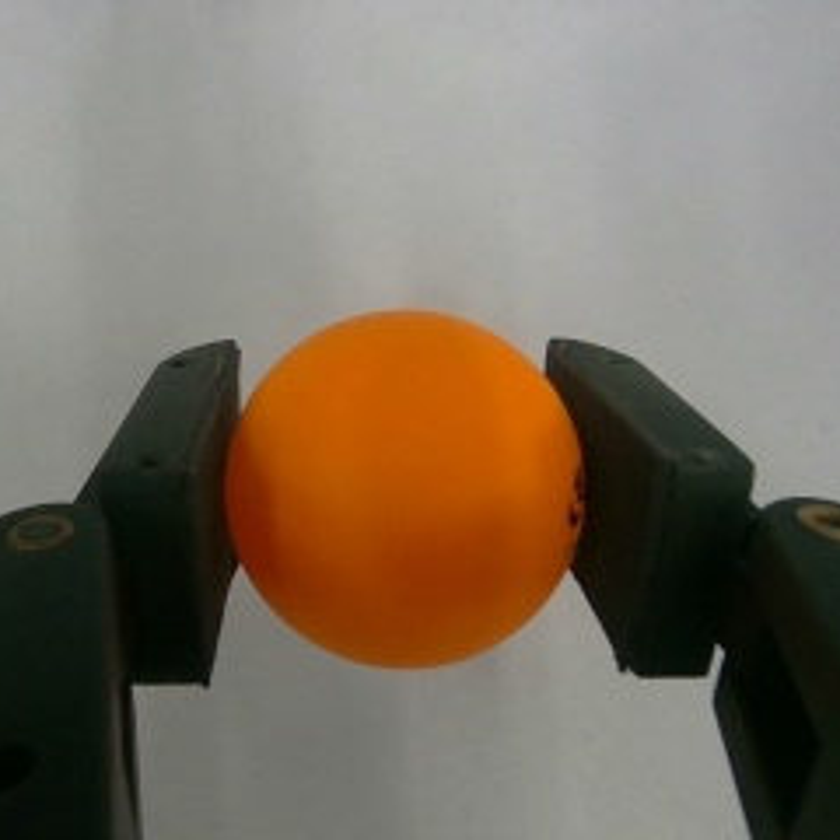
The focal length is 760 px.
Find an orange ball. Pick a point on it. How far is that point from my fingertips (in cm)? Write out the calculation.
Where the fingertips would meet: at (398, 464), depth ≈ 11.2 cm
Orange ball: at (404, 463), depth ≈ 7.8 cm
Forward = object depth - fingertip depth = 7.8 - 11.2 = -3.4 cm
Right of the fingertips ≈ -0.2 cm
Down from the fingertips ≈ -0.2 cm
Straight-line distance = sqrt(forward^2 + right^2 + down^2) = sqrt((-3.4)^2 + (-0.2)^2 + (-0.2)^2) = 3.4 cm
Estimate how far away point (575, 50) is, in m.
0.15
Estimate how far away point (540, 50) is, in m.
0.15
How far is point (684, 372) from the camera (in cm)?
14.6
